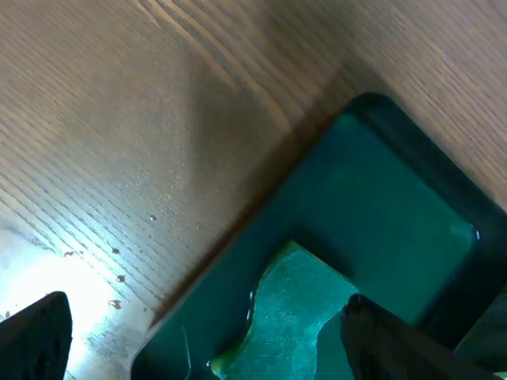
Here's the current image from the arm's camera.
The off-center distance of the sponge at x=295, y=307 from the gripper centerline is 0.065 m to the right.
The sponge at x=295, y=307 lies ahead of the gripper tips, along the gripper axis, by 0.118 m.
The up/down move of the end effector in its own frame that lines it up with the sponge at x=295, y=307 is 0.117 m down.
